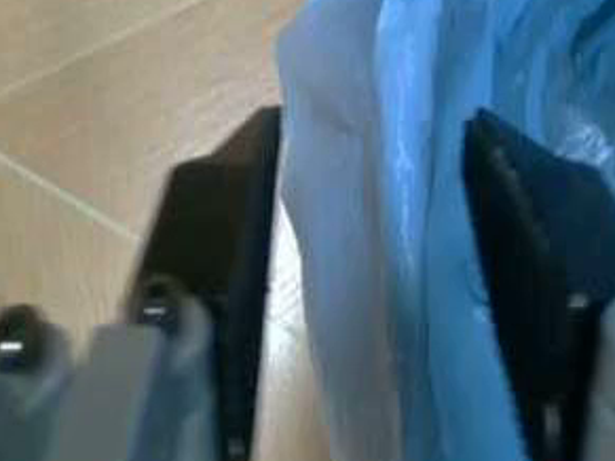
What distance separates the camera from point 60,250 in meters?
0.336

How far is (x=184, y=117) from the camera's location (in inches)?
13.47

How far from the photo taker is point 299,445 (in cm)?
33.0

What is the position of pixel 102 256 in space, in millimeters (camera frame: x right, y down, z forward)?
(-99, 9, 336)

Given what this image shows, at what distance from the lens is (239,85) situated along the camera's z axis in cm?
34.4

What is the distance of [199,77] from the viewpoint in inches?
13.55

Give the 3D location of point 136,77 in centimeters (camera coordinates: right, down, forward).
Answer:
(-8.6, -5.8, 34.4)

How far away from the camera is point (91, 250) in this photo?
13.24 inches

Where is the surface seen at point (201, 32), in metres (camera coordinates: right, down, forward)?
(-0.054, -0.076, 0.346)

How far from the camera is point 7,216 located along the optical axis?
1.108ft

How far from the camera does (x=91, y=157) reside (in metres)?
0.340

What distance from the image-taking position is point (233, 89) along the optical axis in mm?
344
